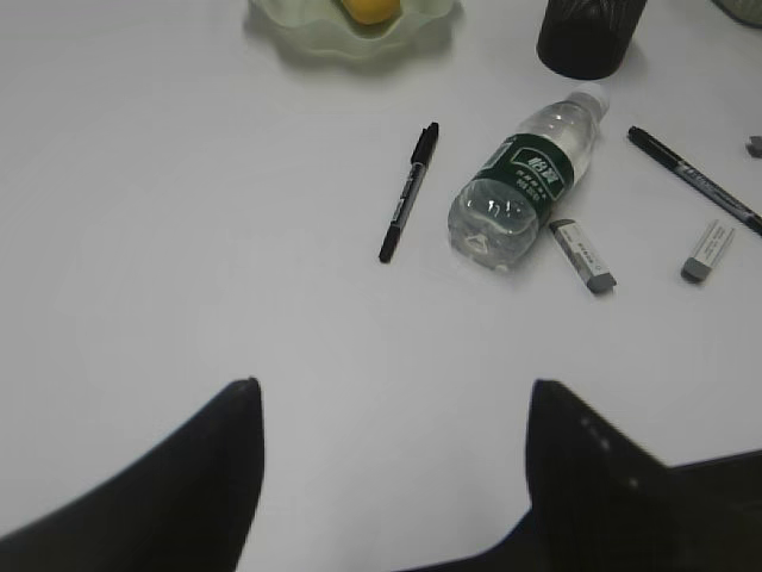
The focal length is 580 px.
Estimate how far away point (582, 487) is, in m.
0.091
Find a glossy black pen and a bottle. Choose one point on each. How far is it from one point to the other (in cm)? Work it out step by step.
Glossy black pen: at (426, 142), depth ≈ 46.3 cm
Bottle: at (498, 213), depth ≈ 37.8 cm
Offset in the image plane ≈ 7.5 cm
Depth offset = 46.3 - 37.8 = 8.5 cm
Distance = sqrt(offset in the image plane^2 + depth offset^2) = sqrt(7.5^2 + 8.5^2) = 11.3 cm
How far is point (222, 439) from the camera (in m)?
0.095
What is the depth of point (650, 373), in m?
0.367
